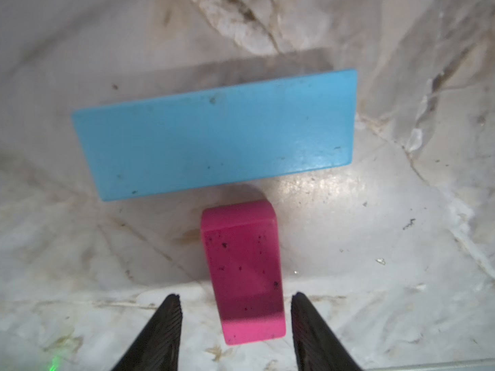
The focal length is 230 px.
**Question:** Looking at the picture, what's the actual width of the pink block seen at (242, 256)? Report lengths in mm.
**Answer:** 28 mm.

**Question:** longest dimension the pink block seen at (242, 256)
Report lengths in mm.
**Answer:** 61 mm.

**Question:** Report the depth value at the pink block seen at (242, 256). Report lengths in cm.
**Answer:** 8.7 cm.

